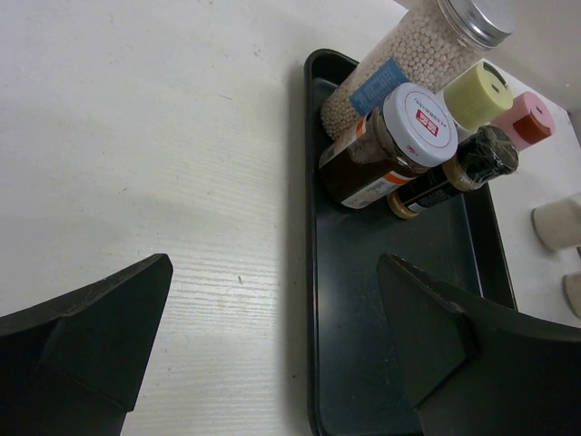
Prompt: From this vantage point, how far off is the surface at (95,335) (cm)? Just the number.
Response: 9.5

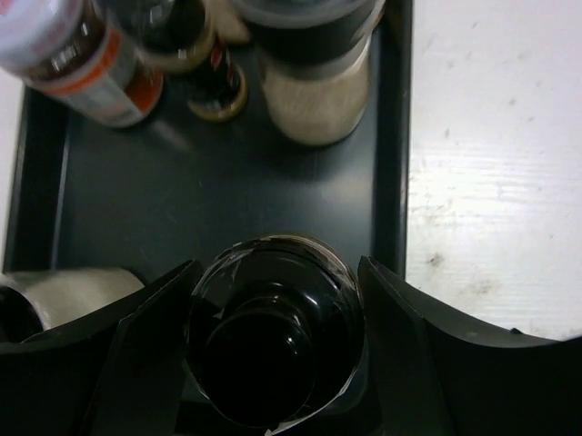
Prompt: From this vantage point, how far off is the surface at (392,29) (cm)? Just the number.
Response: 22.2

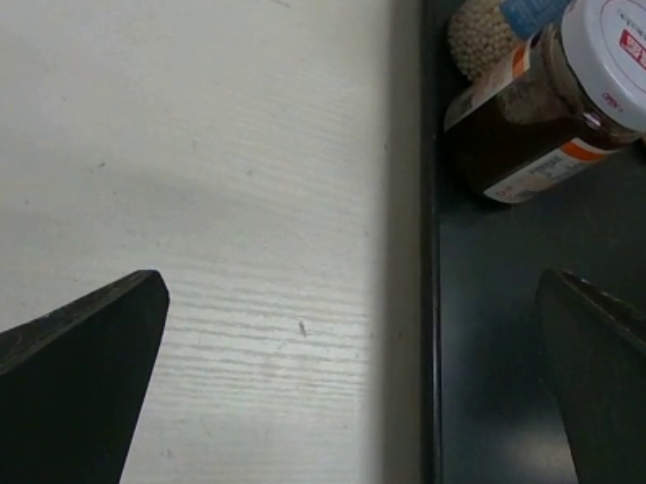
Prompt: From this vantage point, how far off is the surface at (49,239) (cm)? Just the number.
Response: 21.8

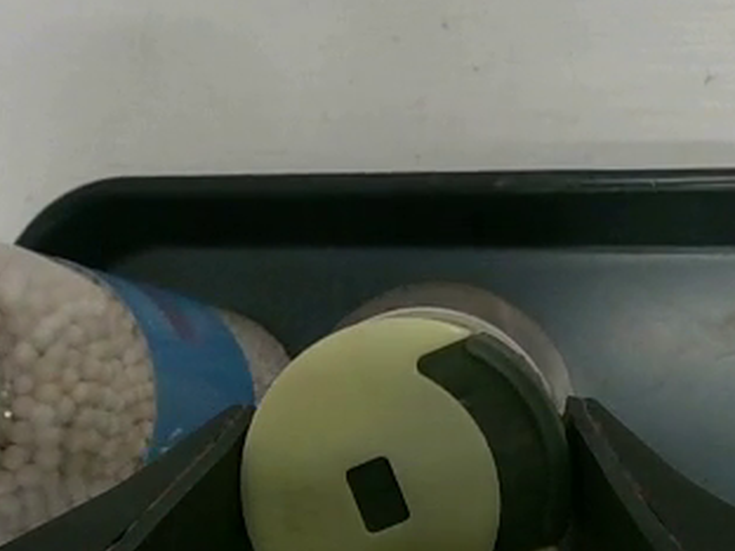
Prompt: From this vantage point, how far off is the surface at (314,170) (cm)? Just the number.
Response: 27.2

